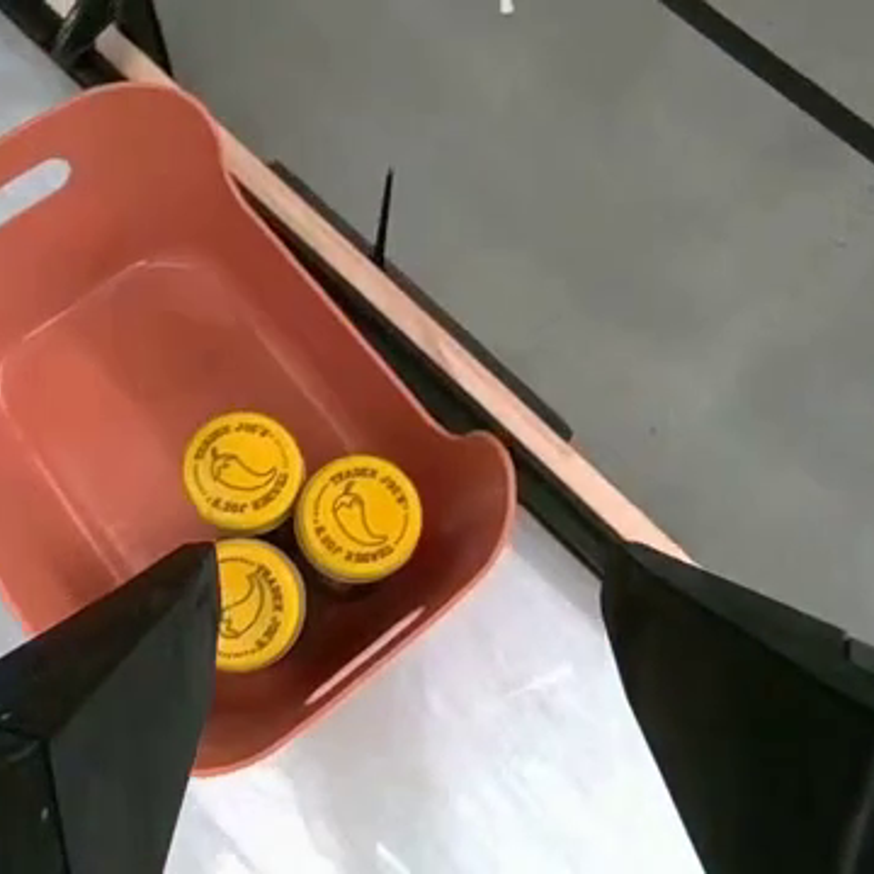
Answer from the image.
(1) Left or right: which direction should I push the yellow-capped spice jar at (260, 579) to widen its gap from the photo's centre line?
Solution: left
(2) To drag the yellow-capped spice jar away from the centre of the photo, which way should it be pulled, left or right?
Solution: left
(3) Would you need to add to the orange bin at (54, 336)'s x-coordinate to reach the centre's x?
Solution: yes
